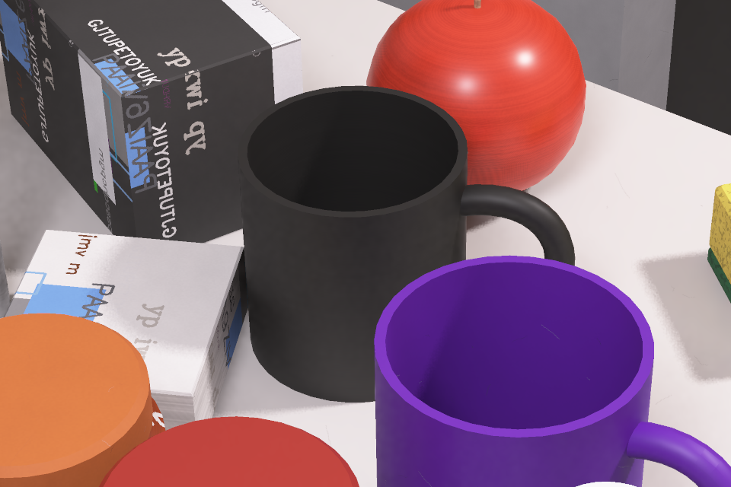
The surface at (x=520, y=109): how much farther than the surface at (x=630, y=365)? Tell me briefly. Around 14 centimetres, I think.
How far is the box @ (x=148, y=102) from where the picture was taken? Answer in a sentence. That's 67 centimetres.
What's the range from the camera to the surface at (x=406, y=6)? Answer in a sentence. It's about 222 centimetres away.
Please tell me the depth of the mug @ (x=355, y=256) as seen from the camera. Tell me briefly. Depth: 62 centimetres.
